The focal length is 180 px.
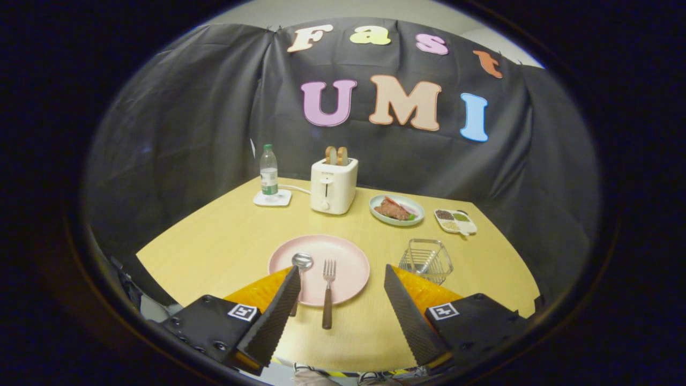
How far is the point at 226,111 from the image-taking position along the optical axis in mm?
620

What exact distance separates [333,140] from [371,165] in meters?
0.23

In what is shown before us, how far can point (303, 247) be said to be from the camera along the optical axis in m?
0.38

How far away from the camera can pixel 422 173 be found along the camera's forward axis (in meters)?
0.80

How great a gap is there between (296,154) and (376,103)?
1.641 ft

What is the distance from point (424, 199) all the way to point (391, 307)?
0.60m

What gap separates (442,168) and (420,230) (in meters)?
0.45

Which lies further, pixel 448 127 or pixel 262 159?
pixel 448 127

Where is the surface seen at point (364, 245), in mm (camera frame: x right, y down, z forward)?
(43, 127, 419)

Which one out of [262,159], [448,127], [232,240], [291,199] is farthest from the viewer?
[448,127]

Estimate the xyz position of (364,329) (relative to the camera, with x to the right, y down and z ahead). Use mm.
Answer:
(27, 232, 199)

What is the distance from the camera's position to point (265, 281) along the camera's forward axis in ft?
0.35

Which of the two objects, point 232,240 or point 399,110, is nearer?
point 232,240

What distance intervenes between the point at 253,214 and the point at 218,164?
1.612 feet

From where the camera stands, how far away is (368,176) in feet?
2.78

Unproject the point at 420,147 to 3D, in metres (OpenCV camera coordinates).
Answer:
(0.349, -0.289, 0.746)

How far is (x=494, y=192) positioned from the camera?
0.74 metres

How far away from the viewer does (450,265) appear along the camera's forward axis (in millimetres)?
236

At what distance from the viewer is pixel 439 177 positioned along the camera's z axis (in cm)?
78.1

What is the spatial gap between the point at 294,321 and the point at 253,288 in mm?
187

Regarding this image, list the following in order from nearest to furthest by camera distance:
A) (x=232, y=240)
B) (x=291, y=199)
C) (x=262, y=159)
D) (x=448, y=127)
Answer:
1. (x=232, y=240)
2. (x=262, y=159)
3. (x=291, y=199)
4. (x=448, y=127)

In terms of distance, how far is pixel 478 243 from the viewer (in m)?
0.45

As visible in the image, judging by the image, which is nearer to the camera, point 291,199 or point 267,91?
point 291,199
